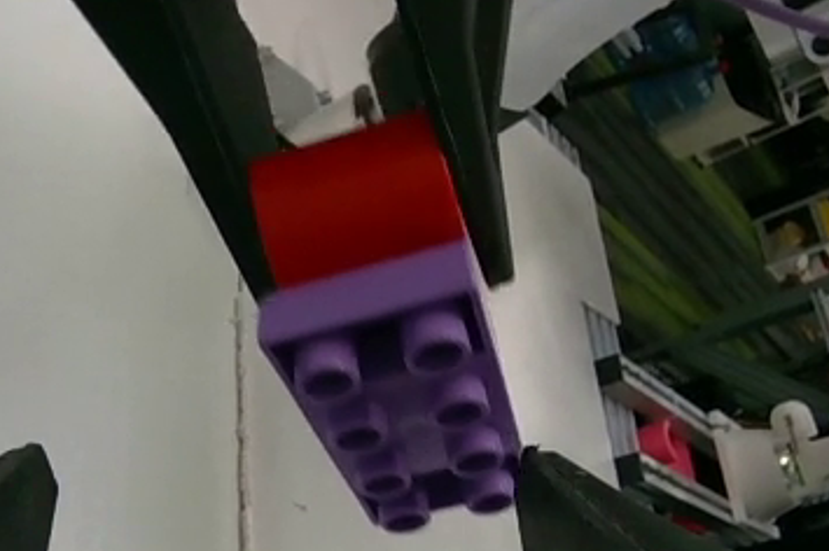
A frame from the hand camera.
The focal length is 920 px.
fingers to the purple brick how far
About 1 inch.
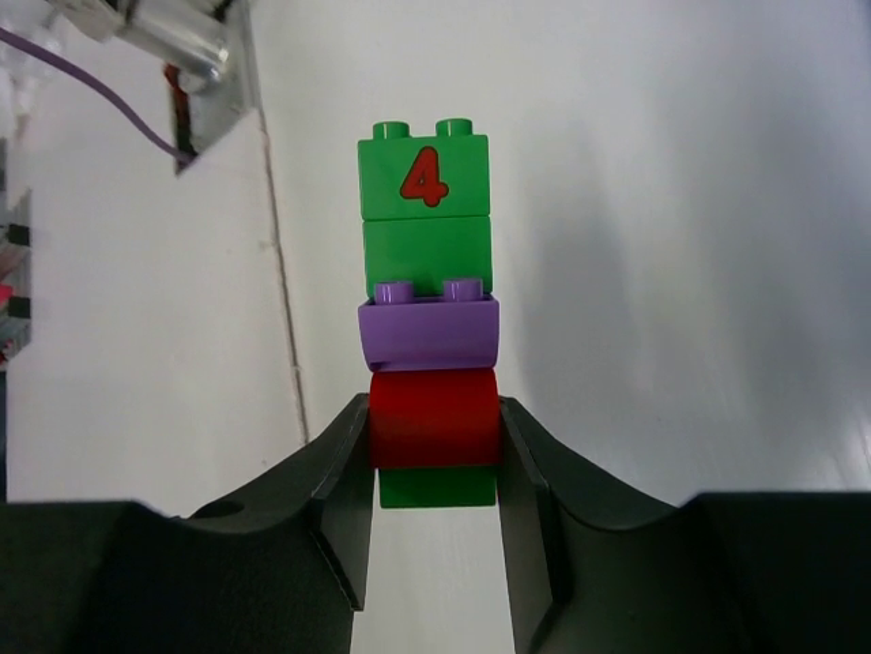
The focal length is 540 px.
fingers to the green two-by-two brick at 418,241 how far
About 2 inches.
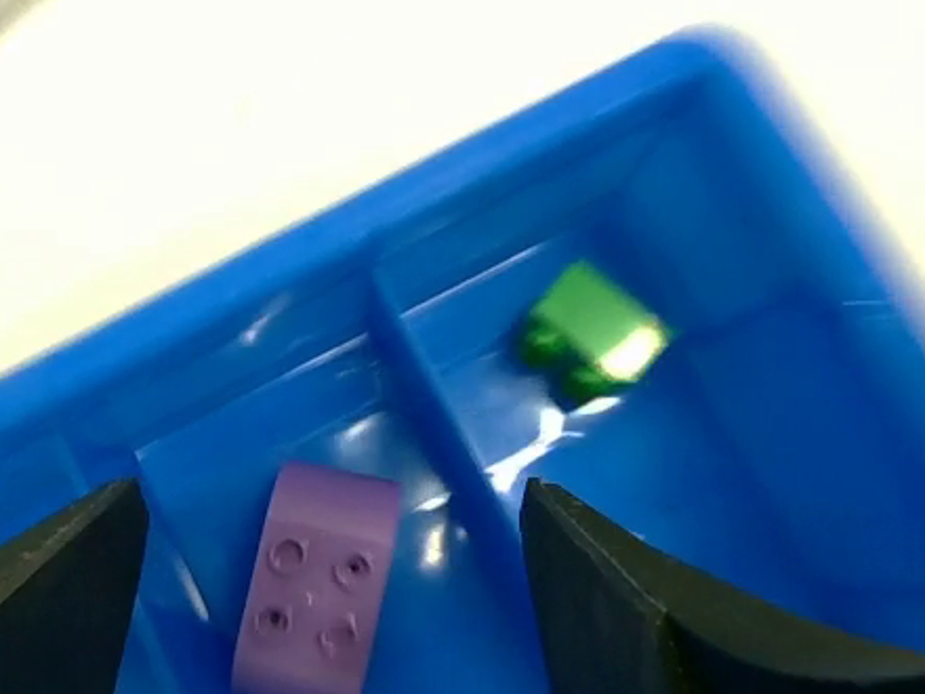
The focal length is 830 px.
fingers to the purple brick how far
About 2 inches.
